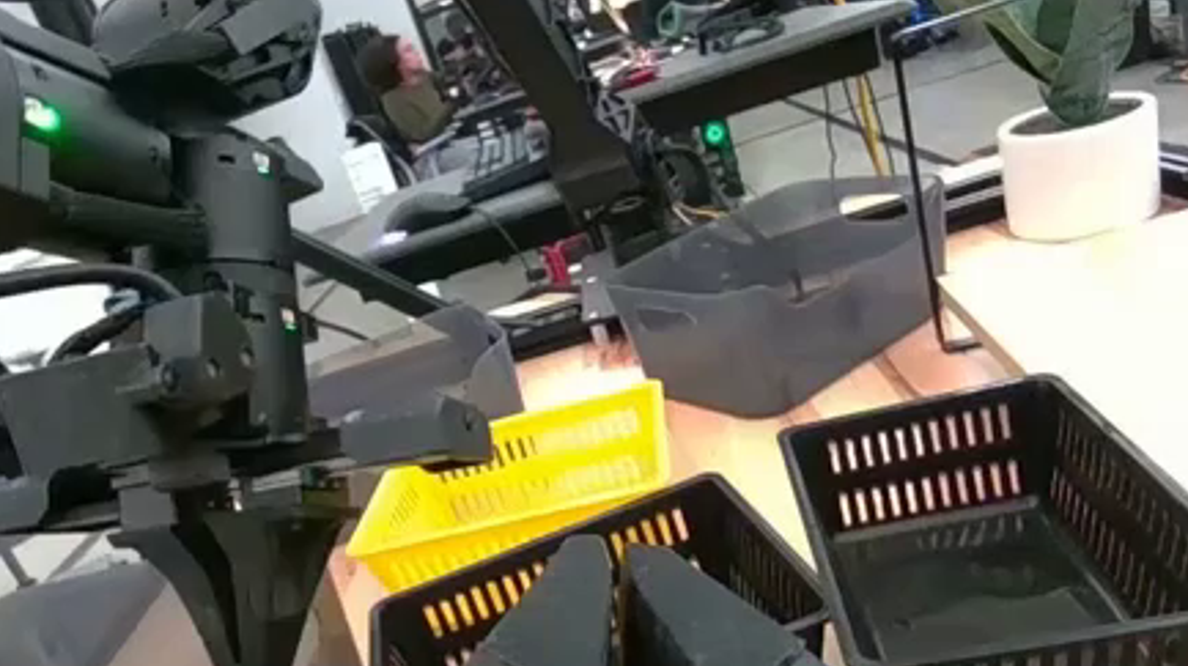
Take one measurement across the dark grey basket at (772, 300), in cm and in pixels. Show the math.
Actual size ≈ 18.7 cm
Opposite edges: (646, 366), (916, 232)
Apparent size = sqrt((916 - 646)^2 + (366 - 232)^2) = 301 px
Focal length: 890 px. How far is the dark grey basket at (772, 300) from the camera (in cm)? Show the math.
Depth = focal length * actual size / apparent size = 890 * 18.7 / 301 = 55.3 cm
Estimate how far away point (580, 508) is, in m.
0.397
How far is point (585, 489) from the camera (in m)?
0.496
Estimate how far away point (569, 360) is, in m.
0.729
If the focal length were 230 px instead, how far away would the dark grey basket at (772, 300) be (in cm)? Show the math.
Depth = focal length * actual size / apparent size = 230 * 18.7 / 301 = 14.3 cm
